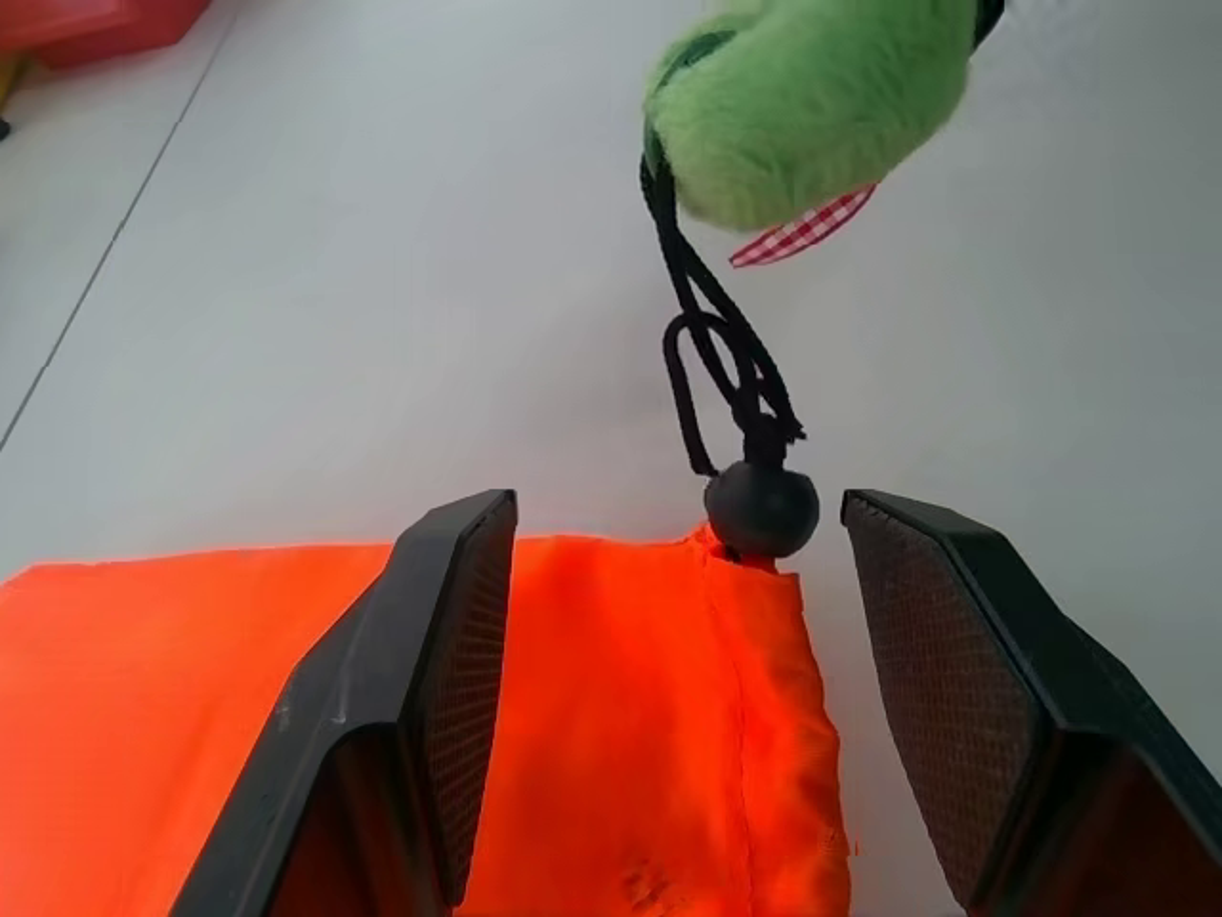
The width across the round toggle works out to 0.6 inches.
